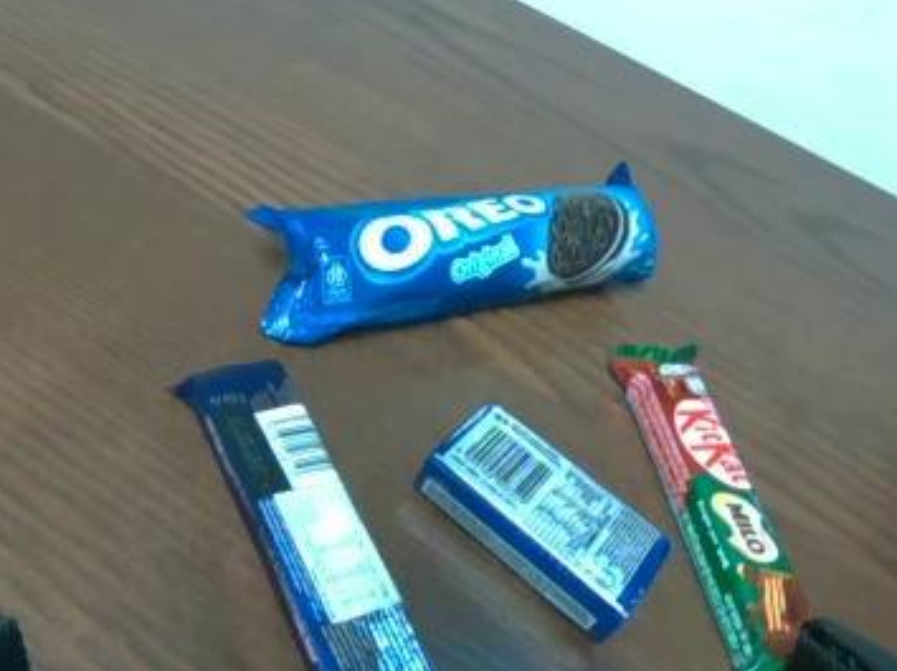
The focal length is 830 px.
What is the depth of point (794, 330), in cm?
40.6
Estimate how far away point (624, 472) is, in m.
0.309
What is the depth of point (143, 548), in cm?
23.5
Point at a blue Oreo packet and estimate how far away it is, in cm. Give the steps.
Pixel: (419, 259)
Edges: (449, 196), (463, 312)
Apparent size = √((463 - 449)² + (312 - 196)²) = 117 px
Actual size ≈ 4.5 cm
Depth = focal length × actual size / apparent size = 830 × 4.5 / 117 = 31.9 cm
